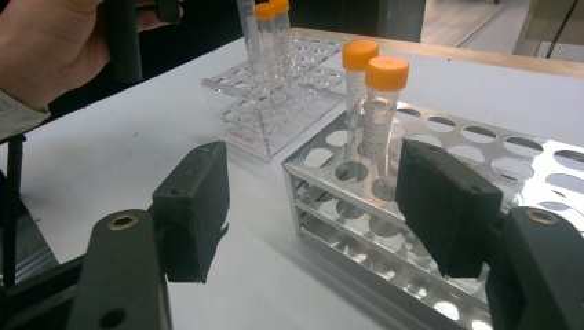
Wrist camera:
<question>point x=261, y=220 vs point x=416, y=15, which is further away</question>
<answer>point x=416, y=15</answer>
<question>Measure point x=261, y=220 to point x=416, y=15, straight line. Give it in inches.</question>
<answer>78.3</answer>
<question>Is point x=287, y=252 further away from the camera than point x=525, y=84?</question>
<answer>nope</answer>
<question>What depth would a depth sensor at the camera report for point x=466, y=63, in inches?</question>
<answer>16.2</answer>
<question>depth check: point x=569, y=18 vs point x=283, y=277, which is farther</question>
<answer>point x=569, y=18</answer>
